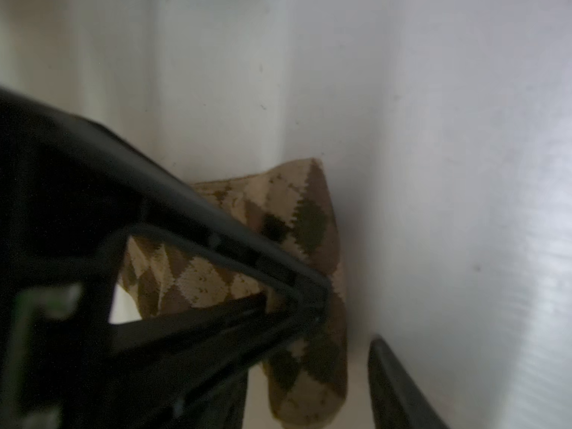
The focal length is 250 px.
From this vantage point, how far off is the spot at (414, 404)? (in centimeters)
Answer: 6.1 centimeters
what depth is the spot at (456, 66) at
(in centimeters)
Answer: 6.6 centimeters
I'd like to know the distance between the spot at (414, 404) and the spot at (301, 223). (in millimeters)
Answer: 54 millimeters
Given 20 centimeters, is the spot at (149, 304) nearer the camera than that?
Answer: yep
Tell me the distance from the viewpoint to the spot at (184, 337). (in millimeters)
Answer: 71 millimeters
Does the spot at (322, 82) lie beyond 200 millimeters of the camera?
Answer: nope
